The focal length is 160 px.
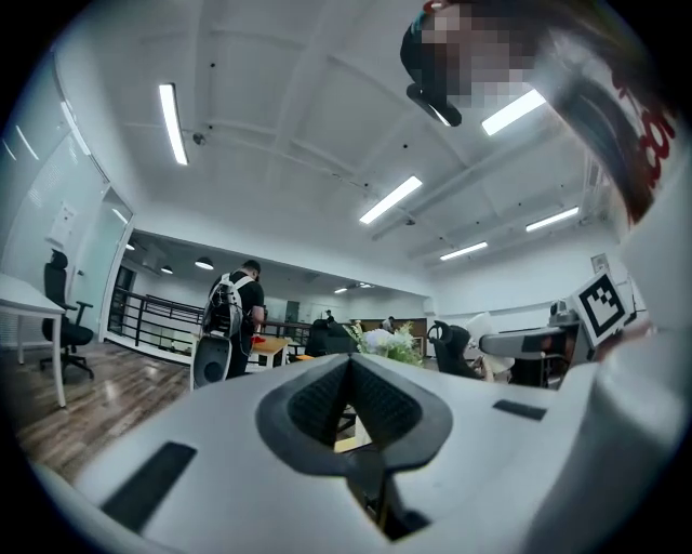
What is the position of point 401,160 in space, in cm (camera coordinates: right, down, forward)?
(91.3, -186.3, 225.0)

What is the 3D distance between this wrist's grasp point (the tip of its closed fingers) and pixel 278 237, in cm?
328.5

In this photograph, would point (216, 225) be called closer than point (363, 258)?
Yes

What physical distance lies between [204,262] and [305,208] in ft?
9.200

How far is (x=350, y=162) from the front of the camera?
2.472 metres

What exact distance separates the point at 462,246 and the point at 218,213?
5.891 meters

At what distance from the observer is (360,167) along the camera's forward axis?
248.0 centimetres

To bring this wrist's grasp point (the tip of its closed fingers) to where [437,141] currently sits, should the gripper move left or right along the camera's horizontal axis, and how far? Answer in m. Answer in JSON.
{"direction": "right", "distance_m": 1.343}

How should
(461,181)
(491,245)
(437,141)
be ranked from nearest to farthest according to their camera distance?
(437,141)
(461,181)
(491,245)

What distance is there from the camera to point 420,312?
18.789 feet

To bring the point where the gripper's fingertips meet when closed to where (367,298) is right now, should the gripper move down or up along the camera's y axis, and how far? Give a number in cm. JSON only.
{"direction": "down", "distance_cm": 76.5}

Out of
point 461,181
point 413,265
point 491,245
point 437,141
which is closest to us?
point 437,141

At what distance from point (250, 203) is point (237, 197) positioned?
0.310 m

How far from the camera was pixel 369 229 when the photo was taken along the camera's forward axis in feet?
13.211

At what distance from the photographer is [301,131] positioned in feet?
6.349

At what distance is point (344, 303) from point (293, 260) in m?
3.025

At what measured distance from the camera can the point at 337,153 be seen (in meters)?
2.307

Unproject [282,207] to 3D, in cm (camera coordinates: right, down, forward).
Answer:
(-133.2, -145.1, 319.7)

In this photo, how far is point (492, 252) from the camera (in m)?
3.755

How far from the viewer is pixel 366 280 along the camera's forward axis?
3.857 metres

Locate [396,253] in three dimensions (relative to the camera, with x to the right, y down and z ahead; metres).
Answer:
(1.506, -0.638, 4.675)

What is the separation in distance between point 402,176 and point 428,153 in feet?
1.998

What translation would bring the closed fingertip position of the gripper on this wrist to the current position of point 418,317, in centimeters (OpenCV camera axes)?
(277.9, 155.4, 565.0)

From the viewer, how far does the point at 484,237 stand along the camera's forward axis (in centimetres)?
344.0

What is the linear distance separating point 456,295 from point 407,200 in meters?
3.470

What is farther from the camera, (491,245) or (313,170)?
(491,245)

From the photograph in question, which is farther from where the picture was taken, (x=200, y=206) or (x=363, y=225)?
(x=363, y=225)
